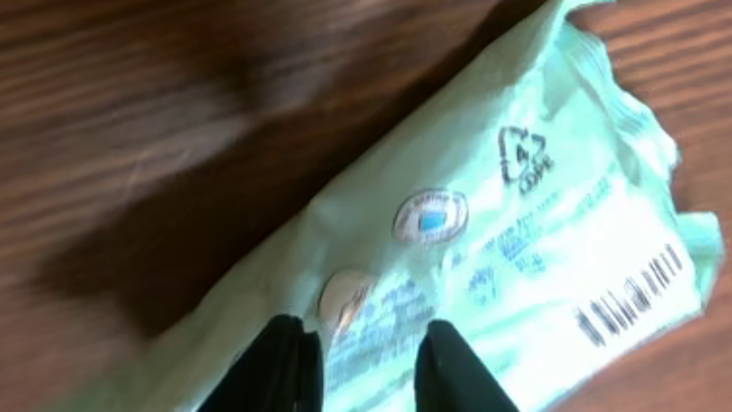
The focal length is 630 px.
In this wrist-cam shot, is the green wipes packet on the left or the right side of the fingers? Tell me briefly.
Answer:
Should be right.
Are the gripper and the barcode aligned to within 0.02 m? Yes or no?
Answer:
no
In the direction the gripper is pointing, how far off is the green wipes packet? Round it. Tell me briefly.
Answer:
The green wipes packet: 0.01 m.
